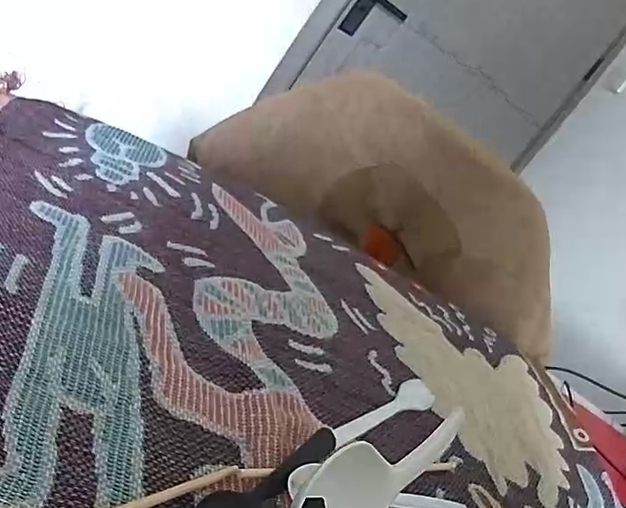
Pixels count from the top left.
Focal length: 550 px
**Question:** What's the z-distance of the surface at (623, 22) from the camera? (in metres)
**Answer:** 1.556 m, roughly.

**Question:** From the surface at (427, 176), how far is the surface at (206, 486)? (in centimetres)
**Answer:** Roughly 62.9 cm in a straight line.

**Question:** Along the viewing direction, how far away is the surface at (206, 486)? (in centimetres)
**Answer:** Depth: 22.6 cm.

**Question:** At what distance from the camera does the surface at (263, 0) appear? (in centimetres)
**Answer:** About 151.8 cm from the camera.

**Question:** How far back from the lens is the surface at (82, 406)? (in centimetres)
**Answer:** The depth is 22.2 cm.

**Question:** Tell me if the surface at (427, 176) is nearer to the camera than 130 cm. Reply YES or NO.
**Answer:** YES

